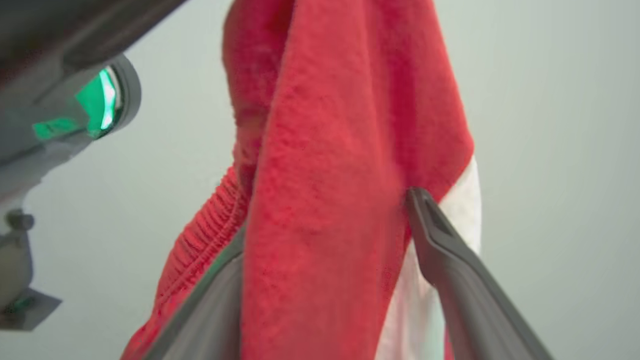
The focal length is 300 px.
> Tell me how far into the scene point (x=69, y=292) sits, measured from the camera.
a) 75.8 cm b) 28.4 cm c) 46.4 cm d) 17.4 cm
c
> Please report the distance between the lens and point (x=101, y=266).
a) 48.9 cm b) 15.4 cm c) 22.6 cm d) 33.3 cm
a
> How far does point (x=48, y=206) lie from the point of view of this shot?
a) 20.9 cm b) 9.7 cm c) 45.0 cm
c
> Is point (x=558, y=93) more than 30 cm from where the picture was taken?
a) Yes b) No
a
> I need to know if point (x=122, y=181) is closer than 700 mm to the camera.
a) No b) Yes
b
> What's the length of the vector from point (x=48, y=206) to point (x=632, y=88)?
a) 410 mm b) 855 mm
b
